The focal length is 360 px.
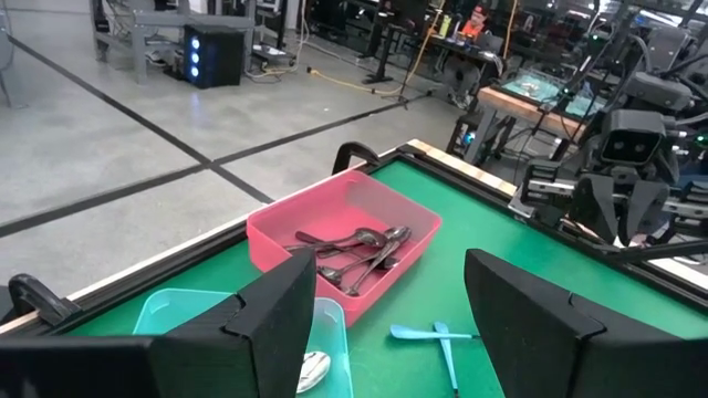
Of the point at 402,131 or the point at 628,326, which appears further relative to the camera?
the point at 402,131

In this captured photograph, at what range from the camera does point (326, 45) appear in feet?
16.847

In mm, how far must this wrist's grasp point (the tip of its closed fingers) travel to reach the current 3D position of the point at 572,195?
367

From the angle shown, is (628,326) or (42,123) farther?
(42,123)

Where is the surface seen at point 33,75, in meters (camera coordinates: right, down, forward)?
(-2.243, -0.877, 2.456)

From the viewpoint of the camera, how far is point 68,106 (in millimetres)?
2237

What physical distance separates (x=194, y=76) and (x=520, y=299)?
3369 millimetres

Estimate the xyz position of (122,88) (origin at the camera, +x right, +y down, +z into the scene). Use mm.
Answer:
(-1740, -839, 2621)

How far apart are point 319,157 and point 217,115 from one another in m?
0.855

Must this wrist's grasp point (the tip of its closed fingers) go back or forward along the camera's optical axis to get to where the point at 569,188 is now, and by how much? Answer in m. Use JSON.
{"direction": "forward", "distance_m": 0.294}

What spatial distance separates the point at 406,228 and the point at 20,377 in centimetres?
56.2

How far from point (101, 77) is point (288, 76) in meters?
1.642

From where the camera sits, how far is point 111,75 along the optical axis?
275.7 cm

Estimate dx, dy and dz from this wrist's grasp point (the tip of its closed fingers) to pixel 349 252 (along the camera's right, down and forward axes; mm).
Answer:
(-23, 56, 428)

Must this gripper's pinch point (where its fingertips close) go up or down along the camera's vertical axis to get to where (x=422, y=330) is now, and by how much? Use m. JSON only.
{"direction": "down", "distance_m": 0.144}

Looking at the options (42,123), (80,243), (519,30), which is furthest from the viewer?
(519,30)

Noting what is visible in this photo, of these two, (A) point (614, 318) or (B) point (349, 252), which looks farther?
(B) point (349, 252)

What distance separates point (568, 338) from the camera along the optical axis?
6.1 cm

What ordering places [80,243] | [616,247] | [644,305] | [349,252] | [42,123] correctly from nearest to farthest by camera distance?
[349,252] → [644,305] → [616,247] → [80,243] → [42,123]

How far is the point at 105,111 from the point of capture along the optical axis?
2296 mm

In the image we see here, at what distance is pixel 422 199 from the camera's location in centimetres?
73.5

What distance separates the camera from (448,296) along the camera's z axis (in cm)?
51.7

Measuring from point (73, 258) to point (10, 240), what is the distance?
0.247m

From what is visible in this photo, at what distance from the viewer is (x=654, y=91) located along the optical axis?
0.389 meters

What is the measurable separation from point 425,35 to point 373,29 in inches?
59.59

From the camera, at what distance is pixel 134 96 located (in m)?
2.571

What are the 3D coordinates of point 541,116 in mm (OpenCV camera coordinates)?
(903, -422, 1751)
